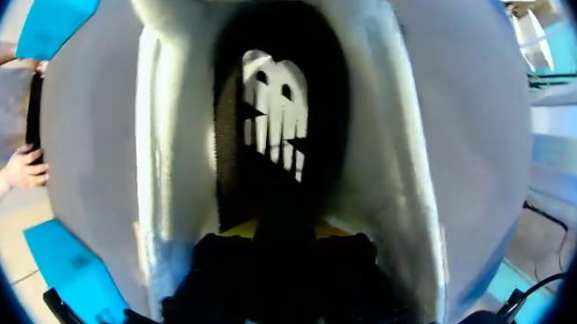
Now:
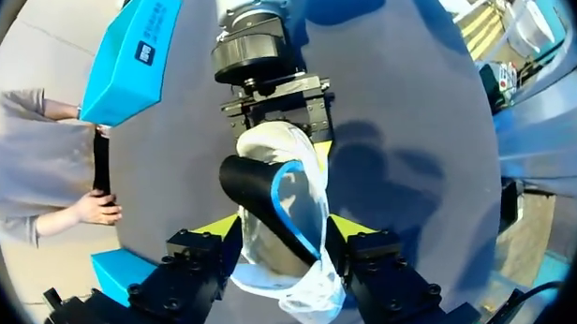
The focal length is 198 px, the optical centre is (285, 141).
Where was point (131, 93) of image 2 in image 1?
[61, 4]
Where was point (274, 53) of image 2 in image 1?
out of view
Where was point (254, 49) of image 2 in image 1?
out of view
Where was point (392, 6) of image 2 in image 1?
out of view
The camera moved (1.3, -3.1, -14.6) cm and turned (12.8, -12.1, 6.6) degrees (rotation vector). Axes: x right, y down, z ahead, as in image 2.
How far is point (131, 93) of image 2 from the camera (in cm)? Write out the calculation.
In image 1: (61, 4)
Lens distortion: too large to triangulate
Depth by eye ≈ 32.3 cm
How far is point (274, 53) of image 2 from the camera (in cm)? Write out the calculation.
In image 1: out of view, so can't triangulate
Depth by eye ≈ 15.6 cm
